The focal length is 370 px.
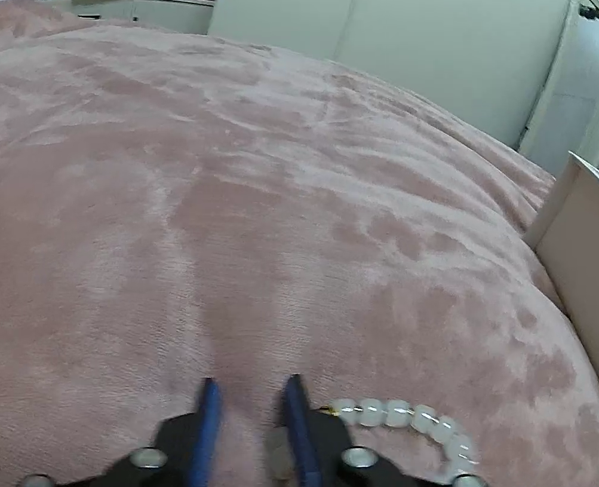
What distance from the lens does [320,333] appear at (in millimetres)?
125

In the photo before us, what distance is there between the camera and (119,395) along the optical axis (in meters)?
0.081

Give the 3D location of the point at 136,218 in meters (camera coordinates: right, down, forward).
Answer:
(-0.063, -0.011, 0.134)

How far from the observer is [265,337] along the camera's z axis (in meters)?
0.115

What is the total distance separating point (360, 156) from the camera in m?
0.269

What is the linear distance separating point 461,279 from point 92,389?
0.582 ft

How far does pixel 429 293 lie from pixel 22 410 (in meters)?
0.166

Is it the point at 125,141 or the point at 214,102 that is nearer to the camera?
the point at 125,141

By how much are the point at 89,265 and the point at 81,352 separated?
34mm

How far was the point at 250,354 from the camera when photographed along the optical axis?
0.108 meters

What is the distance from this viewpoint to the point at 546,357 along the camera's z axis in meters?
0.161

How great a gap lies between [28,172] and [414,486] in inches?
7.16

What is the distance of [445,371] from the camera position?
0.132 metres

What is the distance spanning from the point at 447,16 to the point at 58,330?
136.9 cm

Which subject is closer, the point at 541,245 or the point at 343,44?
the point at 541,245

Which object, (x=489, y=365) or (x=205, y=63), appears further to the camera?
(x=205, y=63)

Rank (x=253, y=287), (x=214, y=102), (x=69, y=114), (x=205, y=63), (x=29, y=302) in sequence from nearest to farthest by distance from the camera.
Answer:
1. (x=29, y=302)
2. (x=253, y=287)
3. (x=69, y=114)
4. (x=214, y=102)
5. (x=205, y=63)

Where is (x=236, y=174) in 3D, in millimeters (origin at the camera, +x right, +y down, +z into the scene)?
(-32, -37, 188)

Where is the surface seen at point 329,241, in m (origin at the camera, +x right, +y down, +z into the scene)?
(0.014, -0.001, 0.169)

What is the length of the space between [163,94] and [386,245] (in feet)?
0.634

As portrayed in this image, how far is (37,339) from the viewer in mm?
81

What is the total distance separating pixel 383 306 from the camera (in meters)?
0.148

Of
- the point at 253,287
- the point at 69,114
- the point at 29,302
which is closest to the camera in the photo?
the point at 29,302
